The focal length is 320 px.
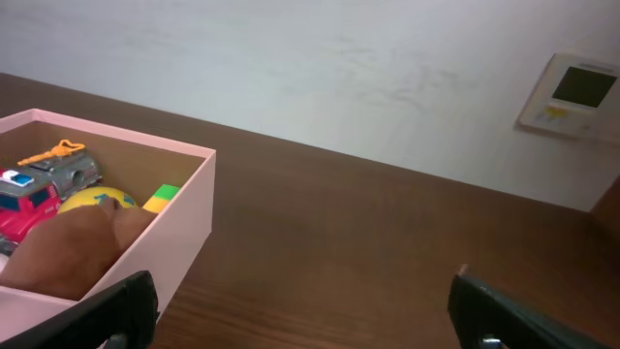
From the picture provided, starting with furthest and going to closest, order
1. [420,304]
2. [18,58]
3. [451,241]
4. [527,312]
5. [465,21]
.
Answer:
[18,58] → [465,21] → [451,241] → [420,304] → [527,312]

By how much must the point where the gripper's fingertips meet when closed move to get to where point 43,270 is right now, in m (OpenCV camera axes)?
(-0.158, 0.023, 0.091)

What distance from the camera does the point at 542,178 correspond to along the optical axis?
0.603m

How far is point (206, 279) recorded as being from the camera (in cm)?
30.1

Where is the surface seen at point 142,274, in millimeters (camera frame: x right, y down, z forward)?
(-47, 29, 88)

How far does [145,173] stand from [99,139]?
5.5 cm

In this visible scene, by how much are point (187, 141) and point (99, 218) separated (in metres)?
0.332

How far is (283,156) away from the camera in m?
0.562

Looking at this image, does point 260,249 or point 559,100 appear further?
point 559,100

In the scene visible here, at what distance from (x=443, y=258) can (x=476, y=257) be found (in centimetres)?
5.4

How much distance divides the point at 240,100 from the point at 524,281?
1.753 ft

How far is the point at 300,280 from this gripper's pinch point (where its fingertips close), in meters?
0.241

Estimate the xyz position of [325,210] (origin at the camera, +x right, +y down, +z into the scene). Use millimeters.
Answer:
(26, 53, 443)

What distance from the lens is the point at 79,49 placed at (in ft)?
1.957

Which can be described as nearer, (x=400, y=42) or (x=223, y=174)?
(x=223, y=174)

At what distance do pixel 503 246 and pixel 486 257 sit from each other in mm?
55

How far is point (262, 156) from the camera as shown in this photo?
0.545m

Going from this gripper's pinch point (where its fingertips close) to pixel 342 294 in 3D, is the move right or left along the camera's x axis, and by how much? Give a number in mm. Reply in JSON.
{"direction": "right", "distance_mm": 36}

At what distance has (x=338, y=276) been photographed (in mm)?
340

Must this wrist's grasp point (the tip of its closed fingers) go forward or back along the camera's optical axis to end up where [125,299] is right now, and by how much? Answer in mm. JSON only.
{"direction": "back", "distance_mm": 17}

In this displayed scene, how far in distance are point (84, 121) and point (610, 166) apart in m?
0.827

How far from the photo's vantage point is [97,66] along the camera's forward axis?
60.7cm

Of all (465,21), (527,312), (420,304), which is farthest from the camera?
(465,21)

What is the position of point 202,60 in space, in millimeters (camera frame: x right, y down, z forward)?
(-192, -208, 577)

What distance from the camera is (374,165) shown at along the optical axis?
61.4cm

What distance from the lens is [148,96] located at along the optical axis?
2.049ft

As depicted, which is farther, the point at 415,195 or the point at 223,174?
the point at 415,195
